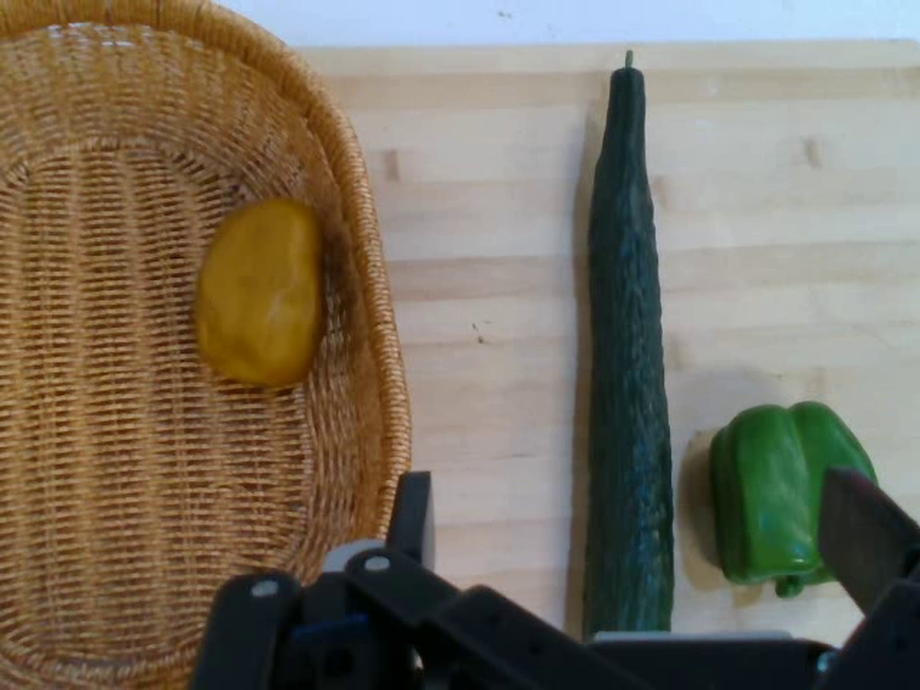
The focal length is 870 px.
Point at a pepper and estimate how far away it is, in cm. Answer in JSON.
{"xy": [776, 489], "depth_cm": 39.1}
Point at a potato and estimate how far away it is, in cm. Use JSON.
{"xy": [262, 291], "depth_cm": 39.2}
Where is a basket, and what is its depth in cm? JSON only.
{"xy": [117, 505], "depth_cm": 40.9}
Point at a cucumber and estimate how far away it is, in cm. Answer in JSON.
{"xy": [628, 360], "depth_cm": 43.0}
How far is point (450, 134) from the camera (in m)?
0.504
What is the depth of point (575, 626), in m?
0.413
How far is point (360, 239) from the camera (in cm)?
39.4
